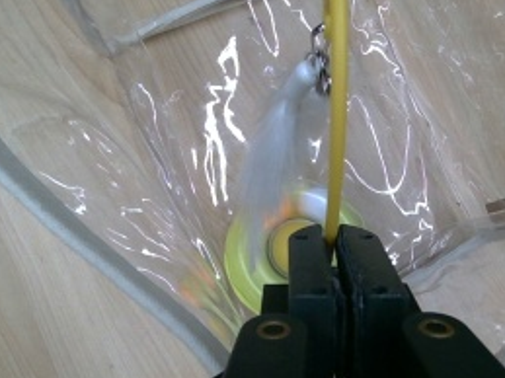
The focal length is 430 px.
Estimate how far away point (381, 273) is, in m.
0.09
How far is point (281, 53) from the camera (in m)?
0.31
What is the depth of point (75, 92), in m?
0.29
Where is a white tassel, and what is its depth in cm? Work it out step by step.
Location: (270, 176)
Edges: (248, 151), (297, 173)
Apparent span = sqrt((297 - 248)^2 + (173 - 151)^2) = 54 px
Actual span: about 3.8 cm
Depth = focal length * actual span / apparent span = 430 * 3.8 / 54 = 30.3 cm
